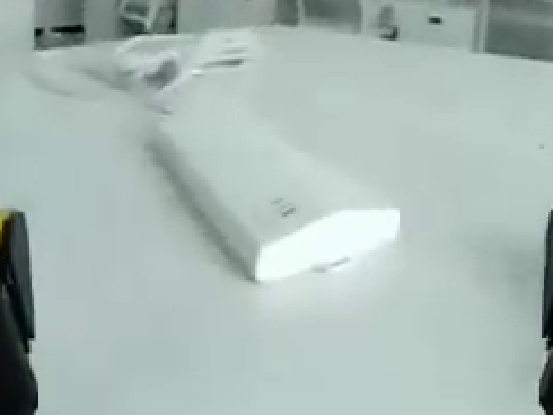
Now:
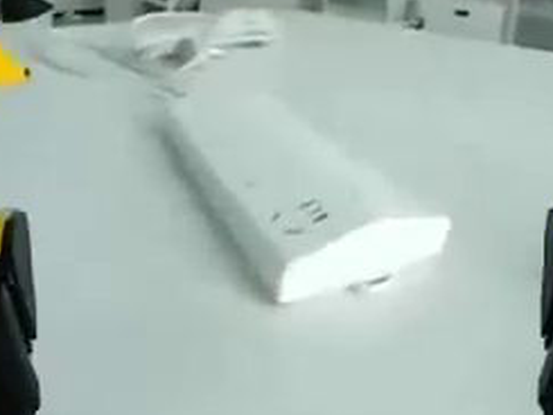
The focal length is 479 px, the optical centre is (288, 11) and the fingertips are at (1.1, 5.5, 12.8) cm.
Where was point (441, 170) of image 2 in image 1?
[412, 175]
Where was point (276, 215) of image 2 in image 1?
[255, 212]
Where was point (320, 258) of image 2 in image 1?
[287, 244]
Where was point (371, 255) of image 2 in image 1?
[334, 243]
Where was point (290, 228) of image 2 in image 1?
[263, 221]
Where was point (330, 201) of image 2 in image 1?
[298, 198]
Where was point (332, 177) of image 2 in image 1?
[304, 179]
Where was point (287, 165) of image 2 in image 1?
[266, 172]
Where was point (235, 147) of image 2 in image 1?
[218, 158]
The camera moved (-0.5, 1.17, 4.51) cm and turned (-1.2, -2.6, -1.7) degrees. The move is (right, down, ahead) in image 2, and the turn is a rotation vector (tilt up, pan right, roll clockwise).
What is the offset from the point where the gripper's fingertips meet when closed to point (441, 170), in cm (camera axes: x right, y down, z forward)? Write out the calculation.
In image 1: (412, 175)
Lens distortion: too large to triangulate
Estimated depth ~ 33.1 cm
Right of the camera ~ 11.4 cm
Down from the camera ~ 11.9 cm
Offset = (right, down, depth) - fingertips = (11.4, 11.9, 33.1) - (1.1, 5.5, 12.8) = (10.3, 6.4, 20.3) cm
Between the fingers? no
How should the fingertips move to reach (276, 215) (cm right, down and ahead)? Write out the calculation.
In image 1: (255, 212)
Lens distortion: too large to triangulate
Estimated depth ~ 20.9 cm
Right of the camera ~ -0.5 cm
Down from the camera ~ 9.5 cm
Offset = (right, down, depth) - fingertips = (-0.5, 9.5, 20.9) - (1.1, 5.5, 12.8) = (-1.6, 4.0, 8.1) cm
Between the fingers? no
